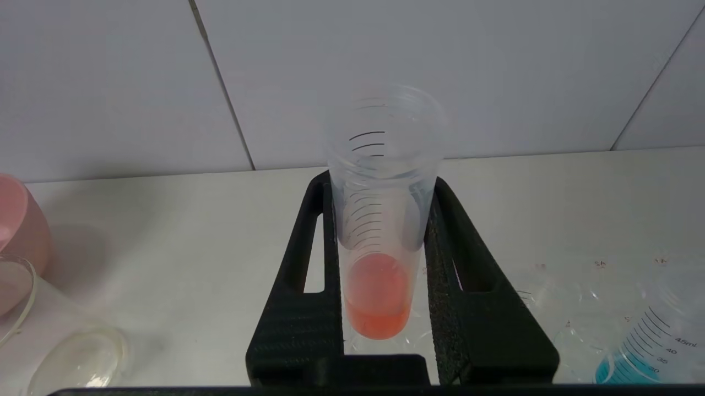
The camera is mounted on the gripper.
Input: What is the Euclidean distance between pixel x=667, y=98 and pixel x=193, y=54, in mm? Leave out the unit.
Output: 443
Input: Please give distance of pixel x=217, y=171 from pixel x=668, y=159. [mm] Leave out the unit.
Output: 493
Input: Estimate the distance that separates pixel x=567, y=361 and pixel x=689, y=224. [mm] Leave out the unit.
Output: 191
